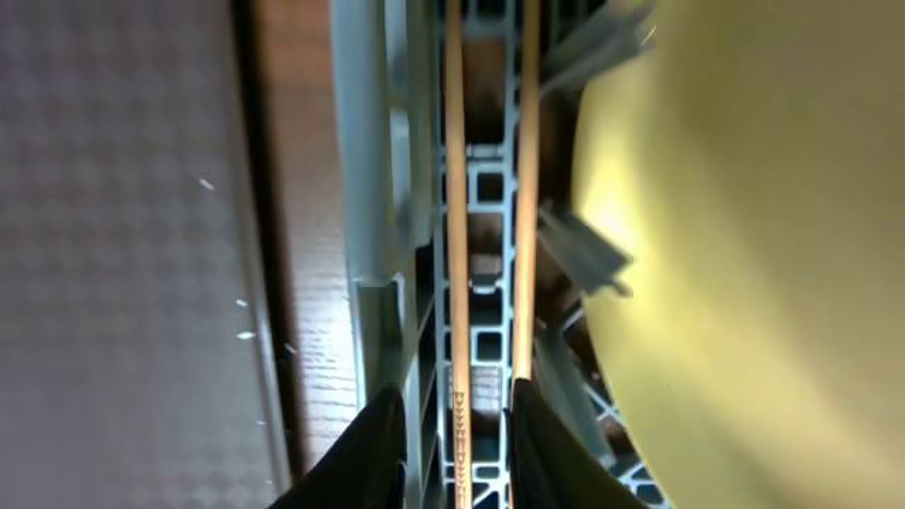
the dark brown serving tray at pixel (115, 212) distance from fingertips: 7.3 inches.
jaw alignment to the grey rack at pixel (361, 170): 0.7 inches to the left; 1.9 inches up.
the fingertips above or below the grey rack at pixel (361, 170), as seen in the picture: Below.
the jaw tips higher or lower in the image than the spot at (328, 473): Higher.
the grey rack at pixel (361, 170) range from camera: 3.7 inches.
